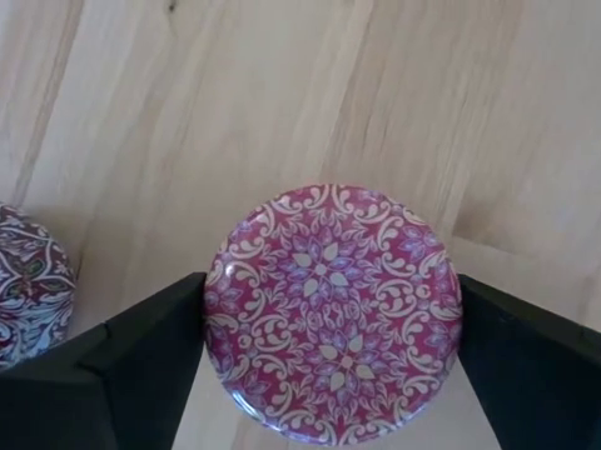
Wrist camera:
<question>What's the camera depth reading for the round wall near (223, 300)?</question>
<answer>0.093 metres</answer>
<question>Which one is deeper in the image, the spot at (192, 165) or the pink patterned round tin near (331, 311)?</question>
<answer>the spot at (192, 165)</answer>
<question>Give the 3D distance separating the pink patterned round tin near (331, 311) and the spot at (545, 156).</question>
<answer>0.090 metres</answer>
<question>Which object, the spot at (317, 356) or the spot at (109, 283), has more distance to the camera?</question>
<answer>the spot at (109, 283)</answer>
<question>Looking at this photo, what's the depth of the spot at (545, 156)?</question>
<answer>0.129 metres</answer>
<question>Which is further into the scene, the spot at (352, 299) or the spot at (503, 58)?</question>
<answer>the spot at (503, 58)</answer>
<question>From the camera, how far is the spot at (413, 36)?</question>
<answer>0.131 metres</answer>
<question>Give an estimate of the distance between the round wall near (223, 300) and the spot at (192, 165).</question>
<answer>0.057 metres</answer>
